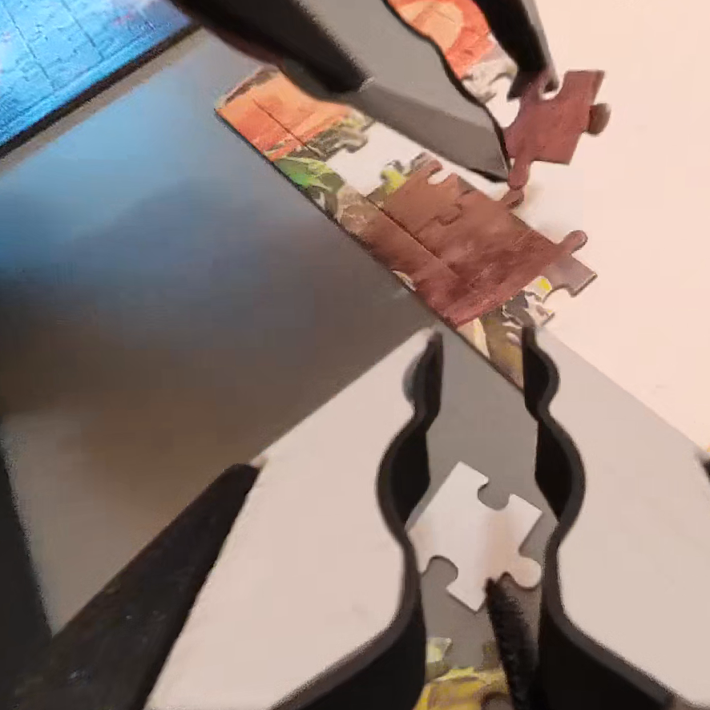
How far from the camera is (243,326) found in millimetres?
265

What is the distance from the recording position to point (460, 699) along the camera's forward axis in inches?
6.36

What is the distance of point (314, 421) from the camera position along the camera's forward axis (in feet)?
0.35

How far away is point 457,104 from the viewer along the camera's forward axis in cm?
18.6

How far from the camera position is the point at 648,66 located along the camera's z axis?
0.25m

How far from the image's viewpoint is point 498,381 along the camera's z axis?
0.677ft

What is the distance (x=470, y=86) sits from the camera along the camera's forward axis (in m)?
0.29

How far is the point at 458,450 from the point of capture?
20.0 cm

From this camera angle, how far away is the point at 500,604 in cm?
17.0
